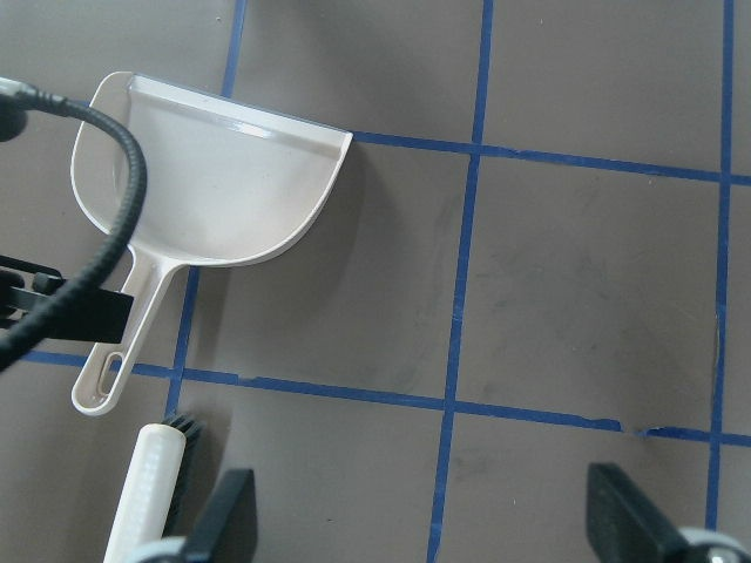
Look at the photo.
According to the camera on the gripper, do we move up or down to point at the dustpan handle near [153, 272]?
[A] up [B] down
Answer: [A]
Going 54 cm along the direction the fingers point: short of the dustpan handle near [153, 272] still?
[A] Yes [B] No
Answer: [B]
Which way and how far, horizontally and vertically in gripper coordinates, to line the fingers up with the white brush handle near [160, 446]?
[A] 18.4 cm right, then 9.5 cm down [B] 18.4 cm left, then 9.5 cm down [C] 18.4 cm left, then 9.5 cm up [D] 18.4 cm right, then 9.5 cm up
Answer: [B]
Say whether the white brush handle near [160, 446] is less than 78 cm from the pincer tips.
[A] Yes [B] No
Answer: [A]
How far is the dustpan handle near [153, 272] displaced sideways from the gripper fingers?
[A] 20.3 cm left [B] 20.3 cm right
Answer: [A]
